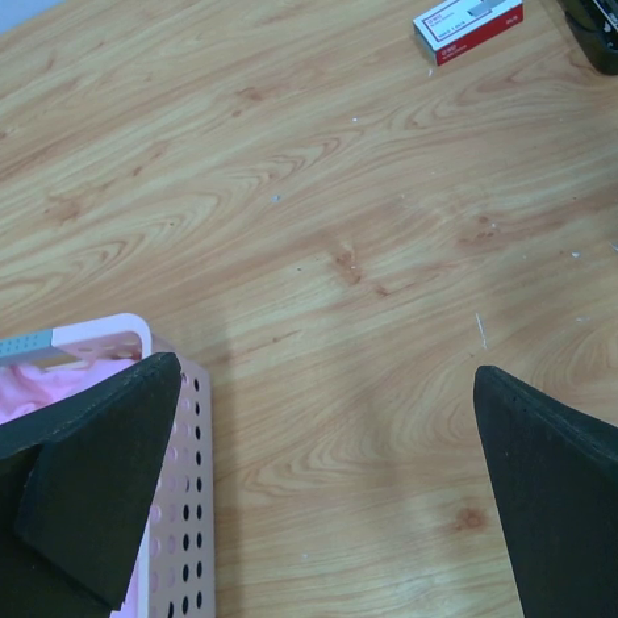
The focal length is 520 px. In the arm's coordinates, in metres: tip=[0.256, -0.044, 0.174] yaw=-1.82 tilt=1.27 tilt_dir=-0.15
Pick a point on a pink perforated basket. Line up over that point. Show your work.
Pink perforated basket: at (174, 584)
Spot straight below the gripper: (412, 442)
Error right in the image ≈ -0.111 m
Error up in the image ≈ -0.074 m
Image right, in the arm's axes = (cos(yaw), sin(yaw)) = (cos(-1.82), sin(-1.82)) = (-0.247, -0.969)
Image up, in the arm's axes = (-sin(yaw), cos(yaw)) = (0.969, -0.247)
Move = error right · image right + error up · image up = -0.111 · (-0.247, -0.969) + (-0.074) · (0.969, -0.247) = (-0.044, 0.126) m
New position = tip + move = (0.256, -0.044) + (-0.044, 0.126) = (0.212, 0.082) m
Distance to move = √((-0.044)² + 0.126²) = 0.133 m
Already lined up (within 0.02 m)? 0.133 ≥ 0.02, so no
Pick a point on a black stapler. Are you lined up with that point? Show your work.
Black stapler: at (612, 33)
Spot straight below the gripper: (412, 442)
Error right in the image ≈ 0.138 m
Error up in the image ≈ 0.239 m
Image right, in the arm's axes = (cos(yaw), sin(yaw)) = (cos(-1.82), sin(-1.82)) = (-0.247, -0.969)
Image up, in the arm's axes = (-sin(yaw), cos(yaw)) = (0.969, -0.247)
Move = error right · image right + error up · image up = 0.138 · (-0.247, -0.969) + 0.239 · (0.969, -0.247) = (0.198, -0.193) m
New position = tip + move = (0.256, -0.044) + (0.198, -0.193) = (0.454, -0.237) m
Distance to move = √(0.198² + (-0.193)²) = 0.277 m
Lined up (within 0.02 m)? 0.277 ≥ 0.02, so no
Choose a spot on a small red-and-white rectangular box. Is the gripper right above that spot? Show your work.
Small red-and-white rectangular box: at (474, 16)
Spot straight below the gripper: (412, 442)
Error right in the image ≈ 0.059 m
Error up in the image ≈ 0.291 m
Image right, in the arm's axes = (cos(yaw), sin(yaw)) = (cos(-1.82), sin(-1.82)) = (-0.247, -0.969)
Image up, in the arm's axes = (-sin(yaw), cos(yaw)) = (0.969, -0.247)
Move = error right · image right + error up · image up = 0.059 · (-0.247, -0.969) + 0.291 · (0.969, -0.247) = (0.267, -0.129) m
New position = tip + move = (0.256, -0.044) + (0.267, -0.129) = (0.523, -0.173) m
Distance to move = √(0.267² + (-0.129)²) = 0.297 m
Lined up (within 0.02 m)? 0.297 ≥ 0.02, so no
